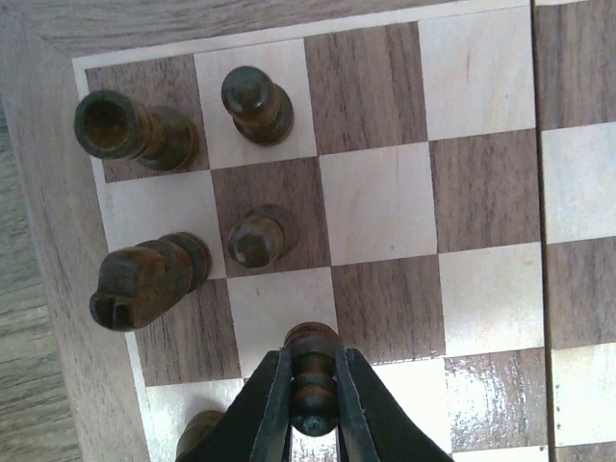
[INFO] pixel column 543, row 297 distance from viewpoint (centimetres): 11
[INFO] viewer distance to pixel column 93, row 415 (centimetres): 11
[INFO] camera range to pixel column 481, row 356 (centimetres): 11
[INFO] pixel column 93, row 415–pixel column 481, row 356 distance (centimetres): 12
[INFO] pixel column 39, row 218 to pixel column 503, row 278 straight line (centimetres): 13
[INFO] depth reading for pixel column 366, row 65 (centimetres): 10
